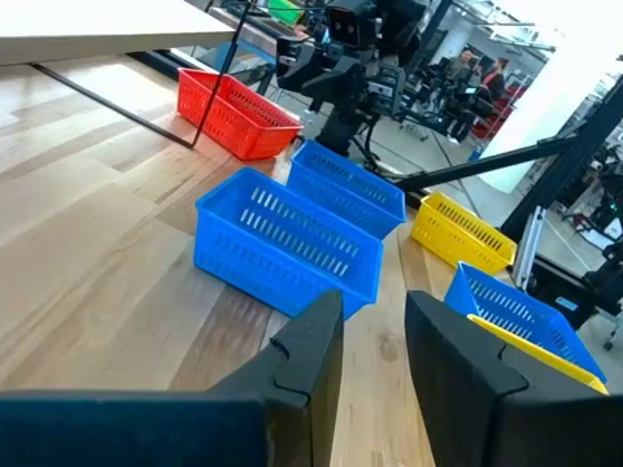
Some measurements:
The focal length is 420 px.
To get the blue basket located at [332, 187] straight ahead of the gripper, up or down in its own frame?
You'd move down.
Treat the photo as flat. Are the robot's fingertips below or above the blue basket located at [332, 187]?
The robot's fingertips appear below the blue basket located at [332, 187] in the photo.
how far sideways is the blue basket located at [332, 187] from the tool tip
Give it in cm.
Estimate: 2.4 centimeters to the left.
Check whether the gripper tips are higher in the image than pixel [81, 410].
Yes.
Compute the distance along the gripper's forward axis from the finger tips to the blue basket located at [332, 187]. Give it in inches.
That'd be 15.3 inches.
